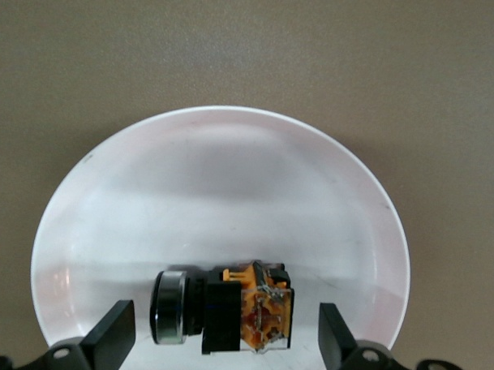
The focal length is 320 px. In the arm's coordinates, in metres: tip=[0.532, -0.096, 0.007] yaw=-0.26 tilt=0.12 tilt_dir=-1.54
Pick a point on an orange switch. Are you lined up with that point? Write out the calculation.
Orange switch: at (223, 316)
Spot straight below the gripper: (229, 310)
Offset right in the picture ≈ -0.002 m
Offset up in the picture ≈ 0.009 m
Picture right, in the arm's axes = (cos(yaw), sin(yaw)) = (cos(-0.26), sin(-0.26)) = (0.966, -0.257)
Picture up, in the arm's axes = (-sin(yaw), cos(yaw)) = (0.257, 0.966)
Move = offset right · picture right + offset up · picture up = -0.002 · (0.966, -0.257) + 0.009 · (0.257, 0.966) = (0.000, 0.009) m
Goal = tip + move = (0.532, -0.096) + (0.000, 0.009) = (0.532, -0.087) m
Length of the move = √(0.000² + 0.009²) = 0.009 m
Lined up (within 0.02 m)? 0.009 < 0.02, so yes
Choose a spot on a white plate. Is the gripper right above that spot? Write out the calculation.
White plate: at (223, 118)
Spot straight below the gripper: (229, 310)
Offset right in the picture ≈ 0.001 m
Offset up in the picture ≈ 0.098 m
Picture right, in the arm's axes = (cos(yaw), sin(yaw)) = (cos(-0.26), sin(-0.26)) = (0.966, -0.257)
Picture up, in the arm's axes = (-sin(yaw), cos(yaw)) = (0.257, 0.966)
Move = offset right · picture right + offset up · picture up = 0.001 · (0.966, -0.257) + 0.098 · (0.257, 0.966) = (0.026, 0.094) m
Goal = tip + move = (0.532, -0.096) + (0.026, 0.094) = (0.558, -0.002) m
Length of the move = √(0.026² + 0.094²) = 0.098 m
Lined up (within 0.02 m)? 0.098 ≥ 0.02, so no
